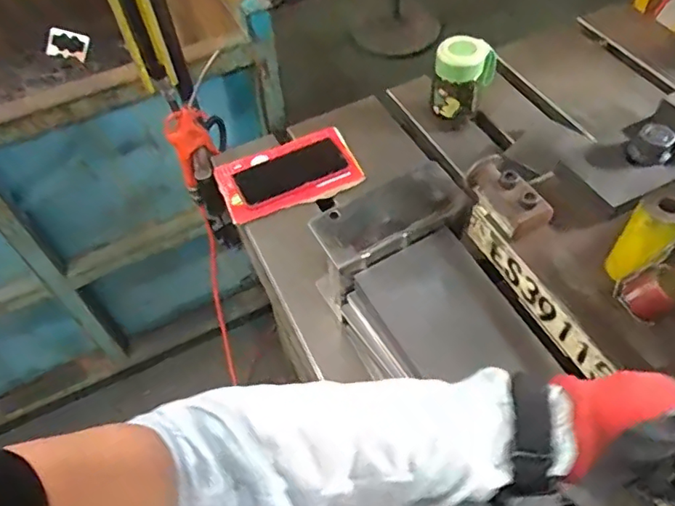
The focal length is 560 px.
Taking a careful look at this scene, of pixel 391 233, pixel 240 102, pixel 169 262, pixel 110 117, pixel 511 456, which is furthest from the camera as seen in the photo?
pixel 169 262

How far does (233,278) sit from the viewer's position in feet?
5.221

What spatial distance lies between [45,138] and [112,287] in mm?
515

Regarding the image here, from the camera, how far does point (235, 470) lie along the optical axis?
296 mm

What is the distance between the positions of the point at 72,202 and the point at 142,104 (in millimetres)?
283

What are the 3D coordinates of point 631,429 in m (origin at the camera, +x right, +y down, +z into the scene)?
(0.175, 0.105, 0.346)

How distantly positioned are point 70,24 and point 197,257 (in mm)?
1009

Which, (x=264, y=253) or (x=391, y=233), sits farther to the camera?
(x=264, y=253)

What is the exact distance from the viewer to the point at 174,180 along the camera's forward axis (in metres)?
1.261

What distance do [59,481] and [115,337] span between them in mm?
1426

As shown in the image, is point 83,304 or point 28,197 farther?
point 83,304

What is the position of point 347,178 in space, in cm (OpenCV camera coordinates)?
(1.4, -10.8, 80.5)

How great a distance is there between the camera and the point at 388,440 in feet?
1.057

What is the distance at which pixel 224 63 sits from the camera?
1024mm

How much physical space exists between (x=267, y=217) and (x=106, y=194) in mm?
577

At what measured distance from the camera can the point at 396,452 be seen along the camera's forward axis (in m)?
0.322

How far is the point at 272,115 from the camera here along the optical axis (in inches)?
45.85

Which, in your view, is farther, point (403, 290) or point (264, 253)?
point (264, 253)

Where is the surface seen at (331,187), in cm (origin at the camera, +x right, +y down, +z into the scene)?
(-0.9, -9.4, 80.0)

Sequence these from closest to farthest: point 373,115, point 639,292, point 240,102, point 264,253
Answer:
point 639,292 < point 264,253 < point 373,115 < point 240,102

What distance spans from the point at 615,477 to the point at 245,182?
609mm

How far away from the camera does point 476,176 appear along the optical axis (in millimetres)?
594

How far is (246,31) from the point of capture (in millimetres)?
1021
